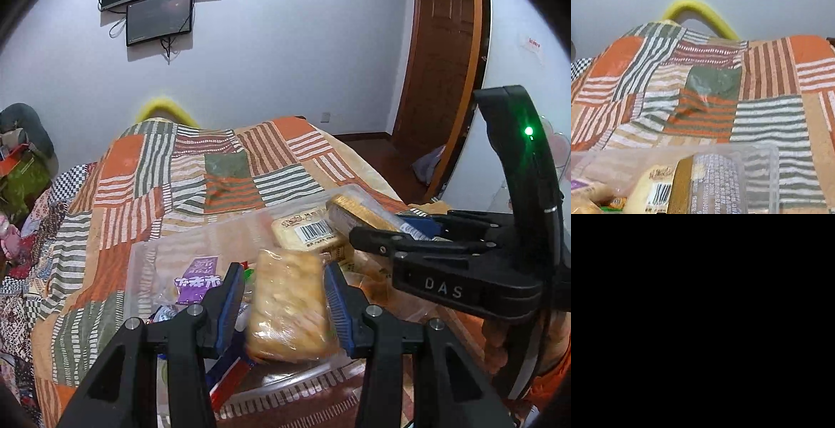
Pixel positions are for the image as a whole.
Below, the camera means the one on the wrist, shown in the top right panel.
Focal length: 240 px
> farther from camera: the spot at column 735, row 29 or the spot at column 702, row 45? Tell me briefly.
The spot at column 735, row 29 is farther.
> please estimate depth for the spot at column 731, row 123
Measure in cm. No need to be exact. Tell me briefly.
Close to 41 centimetres.
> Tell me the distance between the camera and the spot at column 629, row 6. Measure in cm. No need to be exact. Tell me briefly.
137 centimetres from the camera.
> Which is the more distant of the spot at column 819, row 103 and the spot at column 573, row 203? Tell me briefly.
The more distant is the spot at column 819, row 103.
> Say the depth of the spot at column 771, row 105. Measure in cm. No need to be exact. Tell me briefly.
It's roughly 42 centimetres from the lens.
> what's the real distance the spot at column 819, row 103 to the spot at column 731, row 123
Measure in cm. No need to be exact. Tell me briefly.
I get 16 centimetres.
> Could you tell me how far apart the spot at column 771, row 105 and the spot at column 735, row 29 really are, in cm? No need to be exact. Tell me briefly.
Straight line: 109 centimetres.
